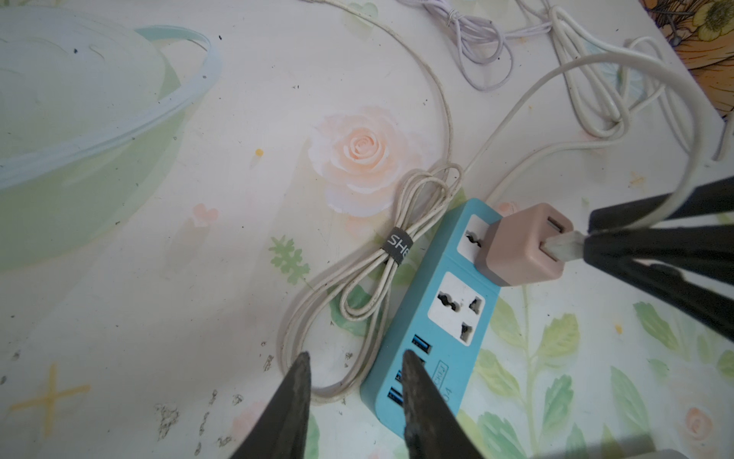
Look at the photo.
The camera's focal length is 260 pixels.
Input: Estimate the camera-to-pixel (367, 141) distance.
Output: 23.2 centimeters
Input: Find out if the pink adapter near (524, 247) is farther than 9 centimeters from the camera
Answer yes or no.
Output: yes
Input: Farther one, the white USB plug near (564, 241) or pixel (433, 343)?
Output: pixel (433, 343)
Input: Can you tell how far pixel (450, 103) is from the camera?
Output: 26.9 centimeters
